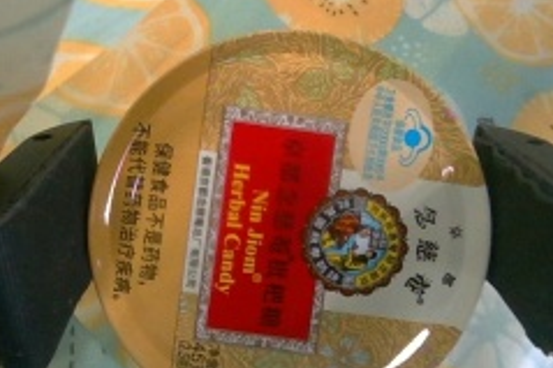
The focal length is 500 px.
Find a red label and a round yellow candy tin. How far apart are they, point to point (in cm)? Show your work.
Red label: at (278, 158), depth ≈ 8.0 cm
Round yellow candy tin: at (290, 232), depth ≈ 8.0 cm
Offset in the image plane ≈ 1.2 cm
Depth offset = 8.0 - 8.0 = 0.0 cm
Straight-line distance = sqrt(offset in the image plane^2 + depth offset^2) = sqrt(1.2^2 + 0.0^2) = 1.2 cm
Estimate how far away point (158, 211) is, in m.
0.080
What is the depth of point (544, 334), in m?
0.076
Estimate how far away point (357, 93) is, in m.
0.080
